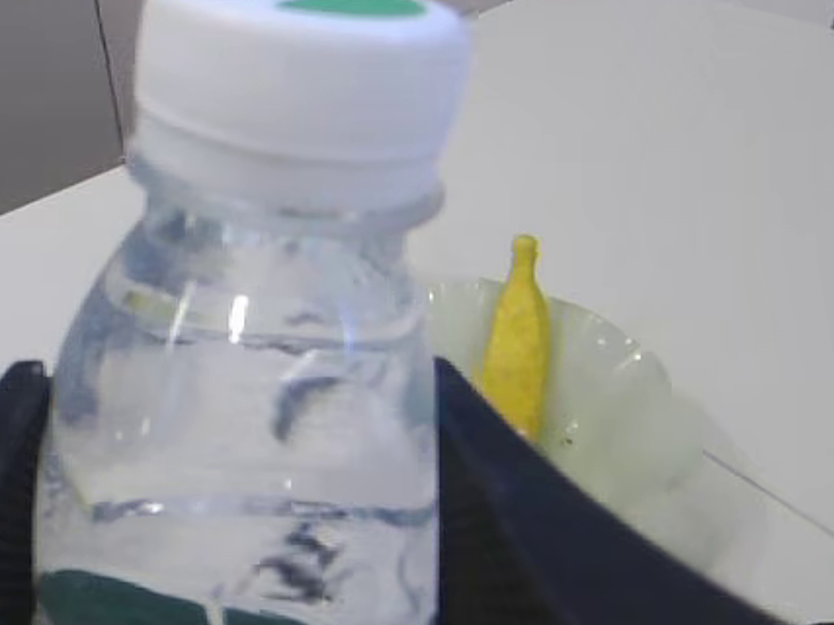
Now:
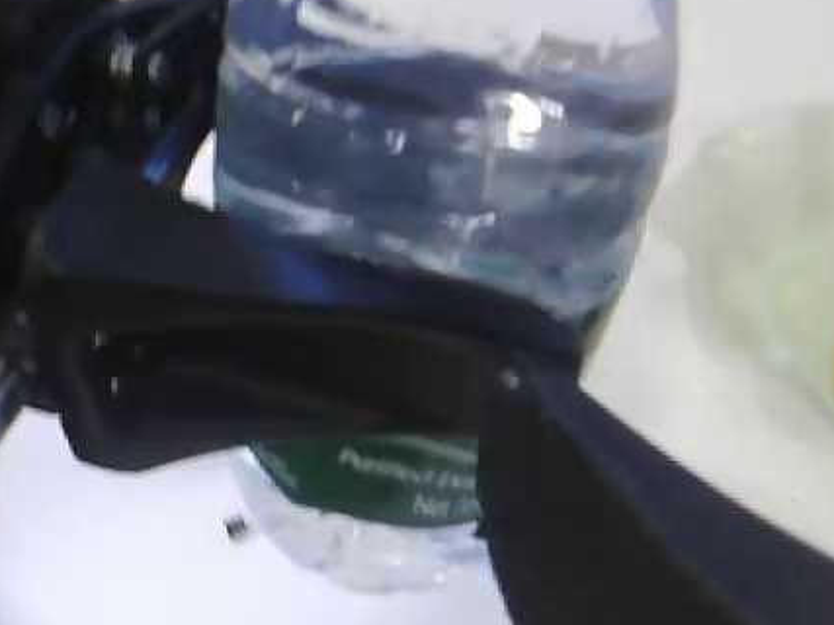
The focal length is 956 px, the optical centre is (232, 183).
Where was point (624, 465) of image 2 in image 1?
on the gripper
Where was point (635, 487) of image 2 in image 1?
on the gripper
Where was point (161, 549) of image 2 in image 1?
out of view
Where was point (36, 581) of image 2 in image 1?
out of view
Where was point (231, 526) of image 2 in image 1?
out of view
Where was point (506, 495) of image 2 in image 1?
on the gripper
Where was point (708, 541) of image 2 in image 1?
on the gripper
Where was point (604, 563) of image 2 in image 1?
on the gripper
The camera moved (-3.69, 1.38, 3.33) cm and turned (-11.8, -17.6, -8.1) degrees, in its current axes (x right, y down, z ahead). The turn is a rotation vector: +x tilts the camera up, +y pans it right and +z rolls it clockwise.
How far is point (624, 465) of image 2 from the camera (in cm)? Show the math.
Same point in image 1: it moves with the camera, so can't triangulate
Depth ≈ 8.9 cm
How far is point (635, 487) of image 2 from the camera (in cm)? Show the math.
Same point in image 1: it moves with the camera, so can't triangulate
Depth ≈ 8.5 cm
